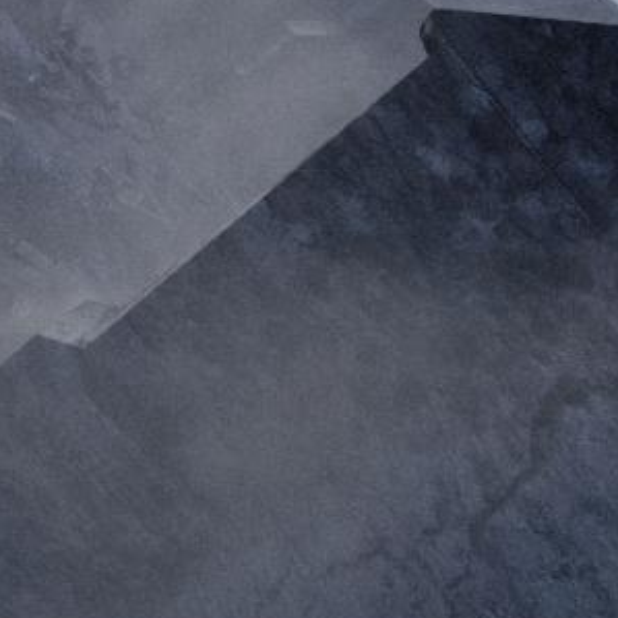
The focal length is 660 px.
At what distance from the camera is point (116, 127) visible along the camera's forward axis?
1305 centimetres

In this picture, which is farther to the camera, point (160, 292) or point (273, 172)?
point (273, 172)

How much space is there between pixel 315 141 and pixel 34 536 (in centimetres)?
1556

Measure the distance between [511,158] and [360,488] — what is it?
175 centimetres

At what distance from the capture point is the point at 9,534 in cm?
381

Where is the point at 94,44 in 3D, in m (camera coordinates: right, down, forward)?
(-4.85, -5.98, 14.07)

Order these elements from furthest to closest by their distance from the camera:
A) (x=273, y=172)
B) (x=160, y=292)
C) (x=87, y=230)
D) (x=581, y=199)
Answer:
(x=273, y=172) → (x=87, y=230) → (x=160, y=292) → (x=581, y=199)

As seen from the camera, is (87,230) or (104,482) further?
(87,230)

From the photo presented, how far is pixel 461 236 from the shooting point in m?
3.15

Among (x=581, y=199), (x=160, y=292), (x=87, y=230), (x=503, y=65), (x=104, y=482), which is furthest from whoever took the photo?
(x=87, y=230)

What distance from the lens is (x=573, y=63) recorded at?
2822 mm

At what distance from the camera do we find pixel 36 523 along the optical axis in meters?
3.78

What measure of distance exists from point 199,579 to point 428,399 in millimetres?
1525

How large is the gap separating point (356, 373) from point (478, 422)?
2.03 feet

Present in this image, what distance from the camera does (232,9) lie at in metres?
19.8

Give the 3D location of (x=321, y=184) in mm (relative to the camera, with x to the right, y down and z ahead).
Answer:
(61, -607, 3109)

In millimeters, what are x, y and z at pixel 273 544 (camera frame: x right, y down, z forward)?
(-173, 1128, 3579)

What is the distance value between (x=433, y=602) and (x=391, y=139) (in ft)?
6.78

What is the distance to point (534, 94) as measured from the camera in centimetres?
290

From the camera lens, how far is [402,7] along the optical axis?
57.2 ft

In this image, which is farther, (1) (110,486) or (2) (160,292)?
(1) (110,486)

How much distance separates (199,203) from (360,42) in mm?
7447

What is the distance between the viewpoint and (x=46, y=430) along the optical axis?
3.60 m
